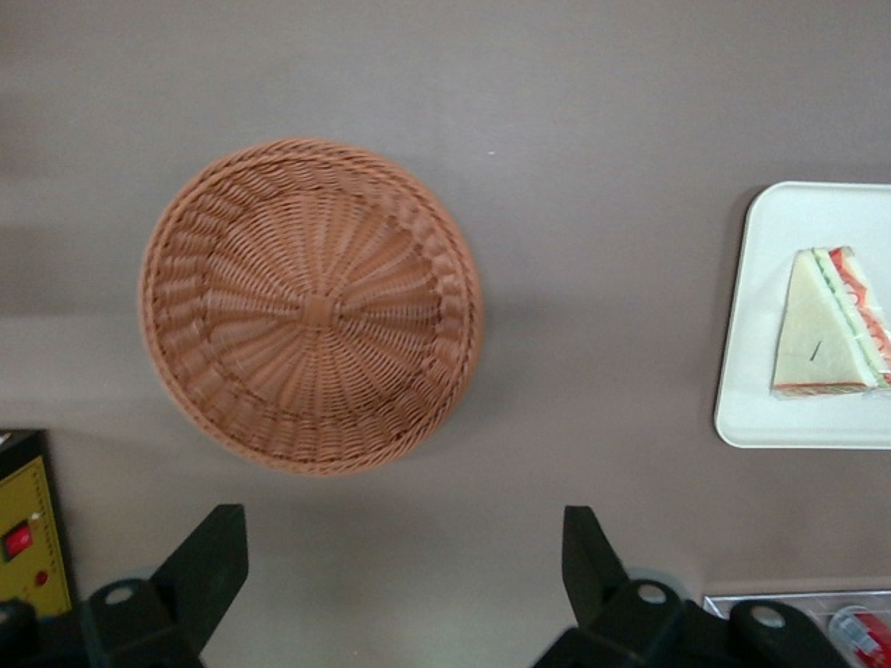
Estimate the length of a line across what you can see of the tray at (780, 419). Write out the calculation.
Physical size: about 26.9 cm
Edge pixels: (802, 183), (802, 447)
Size in the image = 447 - 183 = 264 px
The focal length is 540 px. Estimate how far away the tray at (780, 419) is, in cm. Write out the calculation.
Depth = focal length * physical size / size in the image = 540 * 26.9 / 264 = 55.0 cm
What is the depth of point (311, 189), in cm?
47.6
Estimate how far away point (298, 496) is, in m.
0.56
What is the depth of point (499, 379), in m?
0.54
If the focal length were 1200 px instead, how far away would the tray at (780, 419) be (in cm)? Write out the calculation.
Depth = focal length * physical size / size in the image = 1200 * 26.9 / 264 = 122.3 cm
